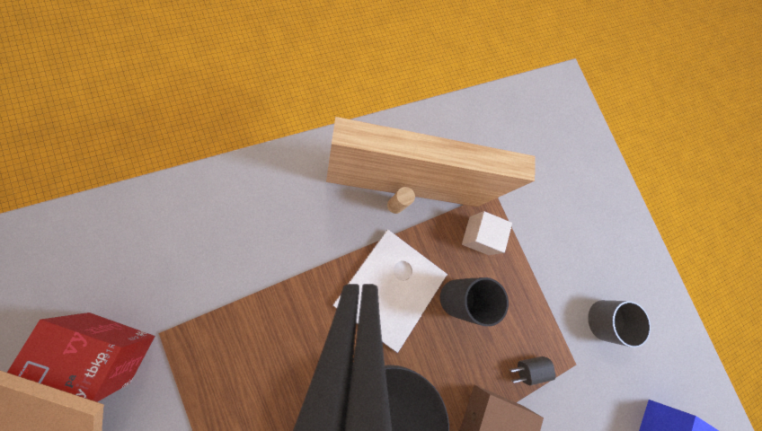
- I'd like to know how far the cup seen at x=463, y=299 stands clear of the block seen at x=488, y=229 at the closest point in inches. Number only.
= 1.7
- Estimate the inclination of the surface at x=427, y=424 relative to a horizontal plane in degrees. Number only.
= 52
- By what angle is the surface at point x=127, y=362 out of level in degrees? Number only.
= 90
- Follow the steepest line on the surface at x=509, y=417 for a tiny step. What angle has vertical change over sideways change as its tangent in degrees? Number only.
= 0
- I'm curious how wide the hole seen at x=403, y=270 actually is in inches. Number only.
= 1.0
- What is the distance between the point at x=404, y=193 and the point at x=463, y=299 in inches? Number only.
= 5.3
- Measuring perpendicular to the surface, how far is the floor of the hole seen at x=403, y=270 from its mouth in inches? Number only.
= 0.3
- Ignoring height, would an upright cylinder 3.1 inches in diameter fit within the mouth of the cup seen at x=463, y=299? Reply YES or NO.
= NO
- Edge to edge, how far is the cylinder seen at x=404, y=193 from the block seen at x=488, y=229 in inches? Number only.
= 3.6
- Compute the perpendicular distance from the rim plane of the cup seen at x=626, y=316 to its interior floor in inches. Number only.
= 1.5
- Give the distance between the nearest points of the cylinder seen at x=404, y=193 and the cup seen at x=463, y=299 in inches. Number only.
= 4.3
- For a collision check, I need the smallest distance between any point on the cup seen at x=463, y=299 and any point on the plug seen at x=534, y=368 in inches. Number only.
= 3.2
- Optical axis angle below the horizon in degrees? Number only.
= 74
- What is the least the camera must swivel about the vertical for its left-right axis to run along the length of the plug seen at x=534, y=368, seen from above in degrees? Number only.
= 8
